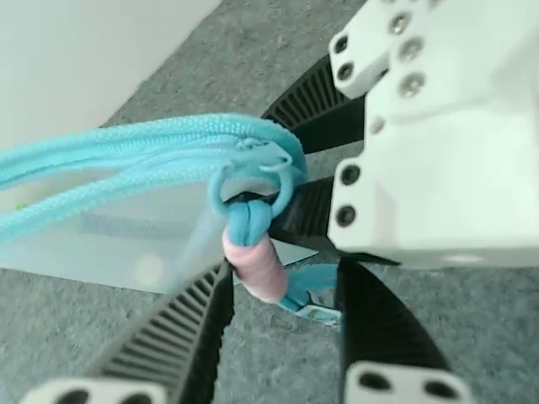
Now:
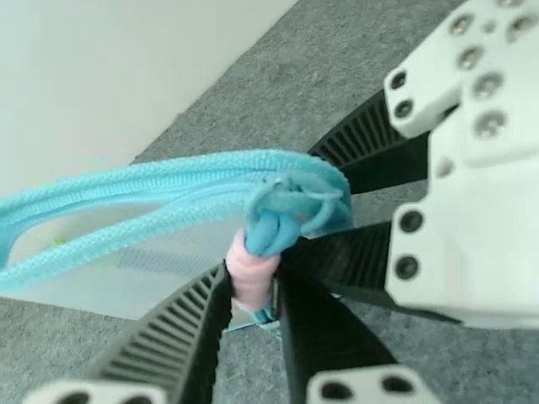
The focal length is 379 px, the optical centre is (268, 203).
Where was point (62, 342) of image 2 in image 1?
[37, 314]
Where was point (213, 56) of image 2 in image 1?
[175, 20]
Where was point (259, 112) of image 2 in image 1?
[225, 78]
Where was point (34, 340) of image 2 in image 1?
[8, 314]
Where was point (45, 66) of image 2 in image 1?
out of view
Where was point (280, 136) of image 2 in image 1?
[247, 103]
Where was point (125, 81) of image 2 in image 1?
[83, 47]
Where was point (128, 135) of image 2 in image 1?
[90, 105]
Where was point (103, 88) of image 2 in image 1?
[60, 56]
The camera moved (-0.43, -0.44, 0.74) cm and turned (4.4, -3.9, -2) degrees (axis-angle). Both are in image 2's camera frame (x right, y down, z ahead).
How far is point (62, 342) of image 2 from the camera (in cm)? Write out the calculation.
Match in image 1: (37, 314)
Lens distortion: small
Corrected for the turn = (37, 314) rotated by (-4.4, 3.9, 2) degrees = (62, 334)
Parallax in y = 334 - 342 = -8 px, too small to triangulate
Depth: about 36.6 cm
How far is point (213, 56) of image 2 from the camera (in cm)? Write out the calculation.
Match in image 1: (175, 20)
Lens distortion: small
Corrected for the turn = (175, 20) rotated by (-4.4, 3.9, 2) degrees = (210, 54)
Parallax in x = 210 - 213 = -3 px, too small to triangulate
Depth: about 49.6 cm
